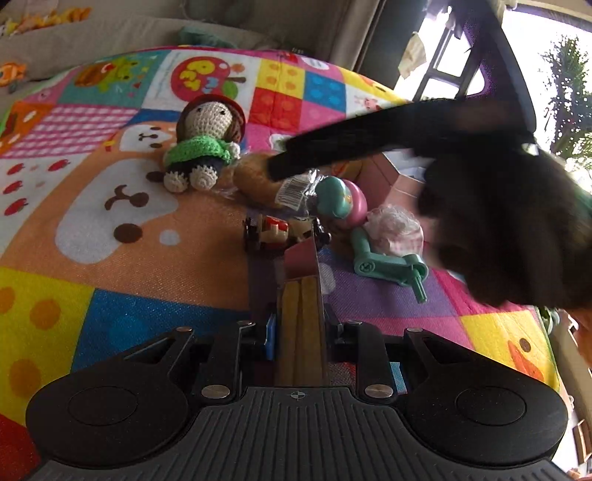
Given the crochet doll and the teal-and-pink toy at [340, 199], the object that is smaller in reality is the teal-and-pink toy.
The displacement taking the crochet doll at [210, 125] to the teal handle-shaped toy at [407, 271], expressed in the camera's left/right, up/down and forward/back, is 18 centimetres right, 14 centimetres down and 3 centimetres back.
Relative to the teal-and-pink toy at [340, 199], the crochet doll is on the left in the image.
Looking at the image, the teal-and-pink toy at [340, 199] is positioned relative to the crochet doll in this vertical direction: down.
